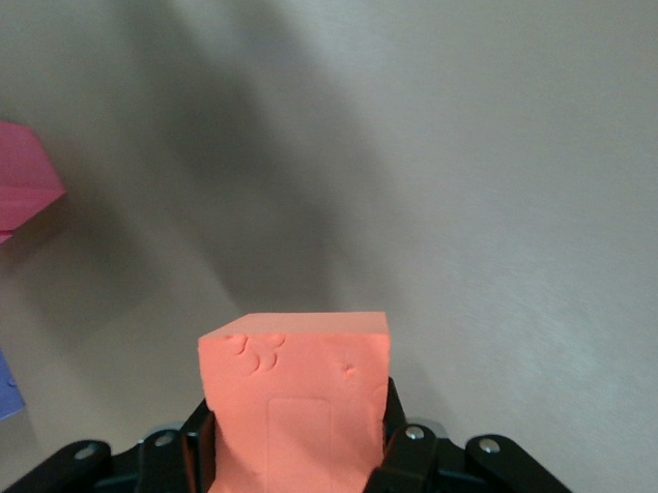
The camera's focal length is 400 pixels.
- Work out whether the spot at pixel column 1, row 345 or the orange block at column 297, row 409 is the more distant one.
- For the spot at pixel column 1, row 345 versus the orange block at column 297, row 409, the deeper object is the spot at pixel column 1, row 345.
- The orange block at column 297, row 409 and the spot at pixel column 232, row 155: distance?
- The actual distance between the orange block at column 297, row 409 and the spot at pixel column 232, row 155 is close to 205 millimetres.
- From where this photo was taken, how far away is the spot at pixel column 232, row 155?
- The image puts the spot at pixel column 232, row 155 at a depth of 285 millimetres.
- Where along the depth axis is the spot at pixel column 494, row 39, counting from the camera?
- From where the picture was taken, the spot at pixel column 494, row 39 is about 247 millimetres away.
